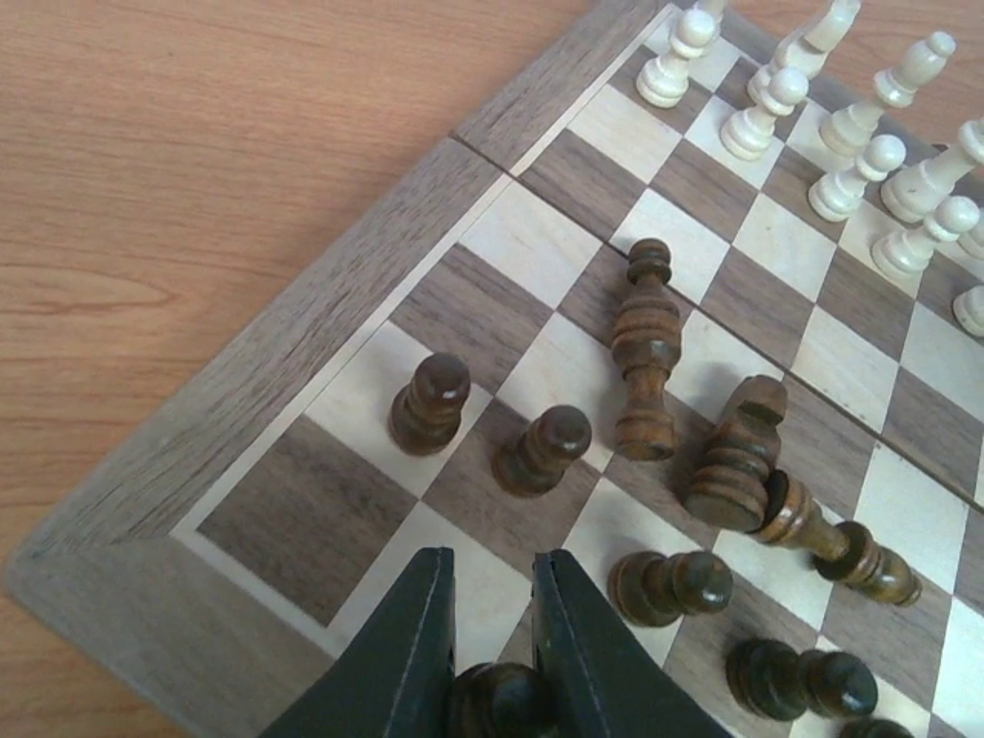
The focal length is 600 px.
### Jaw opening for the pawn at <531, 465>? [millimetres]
11 millimetres

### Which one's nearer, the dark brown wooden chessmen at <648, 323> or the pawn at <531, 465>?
The pawn

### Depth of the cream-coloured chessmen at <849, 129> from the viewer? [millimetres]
208 millimetres

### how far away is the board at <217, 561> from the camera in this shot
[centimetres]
11.1 centimetres

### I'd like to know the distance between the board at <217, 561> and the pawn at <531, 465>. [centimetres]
6.2 centimetres

